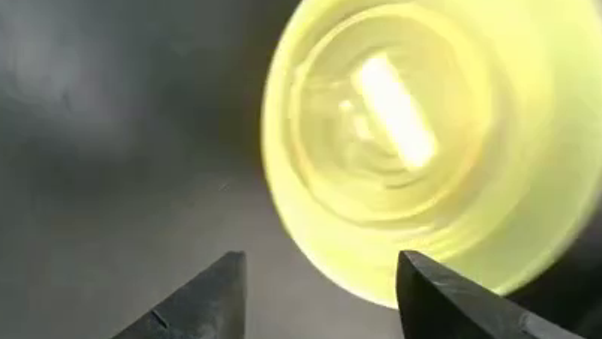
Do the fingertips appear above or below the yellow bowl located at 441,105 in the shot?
below
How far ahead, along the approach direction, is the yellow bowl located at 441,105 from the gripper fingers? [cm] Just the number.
9.4
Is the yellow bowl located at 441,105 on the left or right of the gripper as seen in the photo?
right
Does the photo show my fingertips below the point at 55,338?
no
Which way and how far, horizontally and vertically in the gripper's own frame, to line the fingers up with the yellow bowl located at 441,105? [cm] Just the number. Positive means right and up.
[4.8, 2.3]
